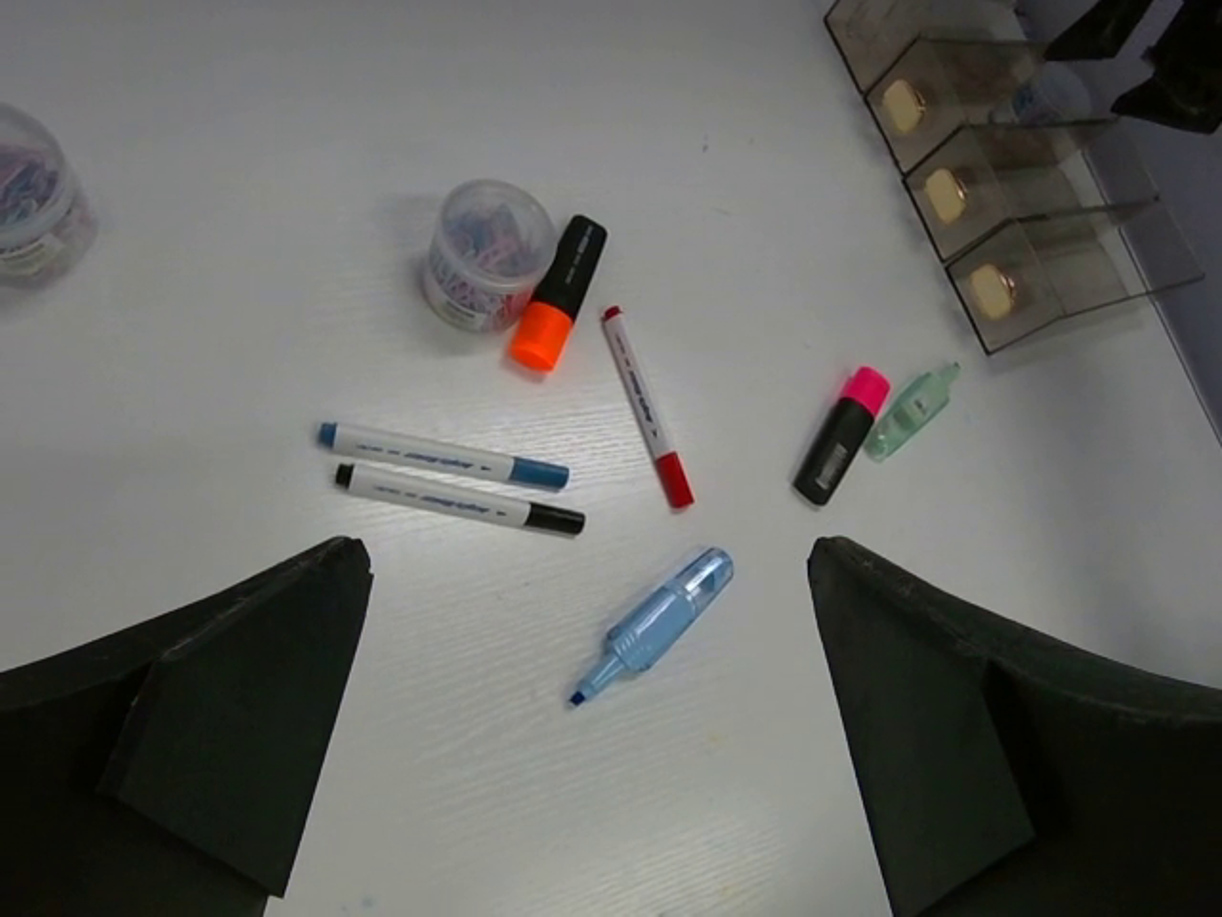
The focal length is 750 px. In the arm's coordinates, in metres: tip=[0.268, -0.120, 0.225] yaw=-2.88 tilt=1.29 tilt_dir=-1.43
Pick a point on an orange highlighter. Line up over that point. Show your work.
Orange highlighter: at (548, 316)
Spot straight below the gripper: (420, 672)
Gap right in the picture ≈ 0.048 m
Gap up in the picture ≈ 0.185 m
Picture right, in the arm's axes = (cos(yaw), sin(yaw)) = (cos(-2.88), sin(-2.88)) = (-0.966, -0.259)
Picture up, in the arm's axes = (-sin(yaw), cos(yaw)) = (0.259, -0.966)
Move = gap right * picture right + gap up * picture up = 0.048 * (-0.966, -0.259) + 0.185 * (0.259, -0.966) = (0.002, -0.191) m
Target = tip + move = (0.268, -0.120) + (0.002, -0.191) = (0.270, -0.311) m
Length of the move = sqrt(0.002^2 + (-0.191)^2) = 0.191 m
Lined up already (within 0.02 m)? 0.191 >= 0.02, so no
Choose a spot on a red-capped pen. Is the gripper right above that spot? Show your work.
Red-capped pen: at (663, 453)
Spot straight below the gripper: (420, 672)
Gap right in the picture ≈ 0.120 m
Gap up in the picture ≈ 0.121 m
Picture right, in the arm's axes = (cos(yaw), sin(yaw)) = (cos(-2.88), sin(-2.88)) = (-0.966, -0.259)
Picture up, in the arm's axes = (-sin(yaw), cos(yaw)) = (0.259, -0.966)
Move = gap right * picture right + gap up * picture up = 0.120 * (-0.966, -0.259) + 0.121 * (0.259, -0.966) = (-0.085, -0.148) m
Target = tip + move = (0.268, -0.120) + (-0.085, -0.148) = (0.183, -0.268) m
Length of the move = sqrt((-0.085)^2 + (-0.148)^2) = 0.171 m
Lined up (within 0.02 m)? 0.171 >= 0.02, so no
